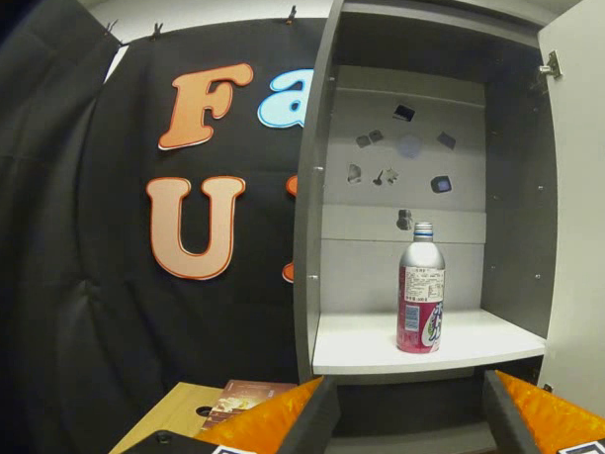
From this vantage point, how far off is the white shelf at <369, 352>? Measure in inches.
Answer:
15.5 in
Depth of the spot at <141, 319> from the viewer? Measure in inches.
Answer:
34.4 in
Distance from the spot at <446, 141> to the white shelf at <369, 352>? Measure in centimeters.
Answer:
53.1 cm
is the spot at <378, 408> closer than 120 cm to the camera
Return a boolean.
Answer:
True
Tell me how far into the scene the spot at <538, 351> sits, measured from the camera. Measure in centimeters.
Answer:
32.5 cm
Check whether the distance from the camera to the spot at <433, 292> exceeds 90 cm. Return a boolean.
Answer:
False
